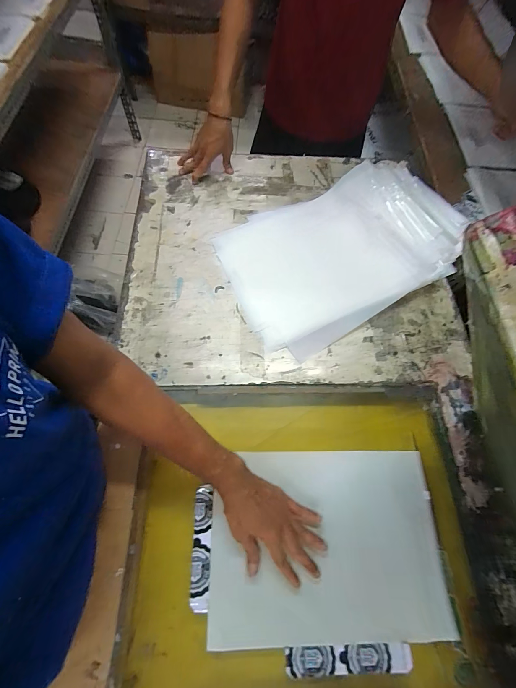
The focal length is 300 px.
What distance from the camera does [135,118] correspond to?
71.16 inches

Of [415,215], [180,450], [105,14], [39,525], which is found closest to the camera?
[39,525]

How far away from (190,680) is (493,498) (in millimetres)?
531

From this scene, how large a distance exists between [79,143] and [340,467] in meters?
1.642

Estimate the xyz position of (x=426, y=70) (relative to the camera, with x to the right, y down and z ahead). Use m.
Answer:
(0.490, -0.798, 0.872)

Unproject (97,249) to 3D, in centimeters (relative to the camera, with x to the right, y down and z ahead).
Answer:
(-84.7, -49.8, 157.3)

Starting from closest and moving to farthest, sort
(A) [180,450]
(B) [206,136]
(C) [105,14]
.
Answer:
(A) [180,450], (B) [206,136], (C) [105,14]

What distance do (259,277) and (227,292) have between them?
78 mm

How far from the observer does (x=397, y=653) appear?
1.333 ft

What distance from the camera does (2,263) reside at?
0.217 metres

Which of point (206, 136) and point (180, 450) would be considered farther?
point (206, 136)

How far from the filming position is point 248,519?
40.1cm

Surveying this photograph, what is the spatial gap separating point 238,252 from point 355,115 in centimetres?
69.2

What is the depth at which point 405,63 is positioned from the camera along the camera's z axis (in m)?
0.966

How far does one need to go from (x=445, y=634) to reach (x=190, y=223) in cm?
83.9

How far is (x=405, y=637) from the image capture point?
0.409 metres

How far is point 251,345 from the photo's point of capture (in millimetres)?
584

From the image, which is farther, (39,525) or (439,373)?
(439,373)

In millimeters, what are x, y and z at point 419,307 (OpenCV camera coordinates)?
(344, -78, 635)

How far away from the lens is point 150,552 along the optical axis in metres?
0.469

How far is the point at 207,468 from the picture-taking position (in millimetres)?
397

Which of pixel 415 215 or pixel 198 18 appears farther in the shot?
pixel 198 18

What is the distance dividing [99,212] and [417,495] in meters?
1.913
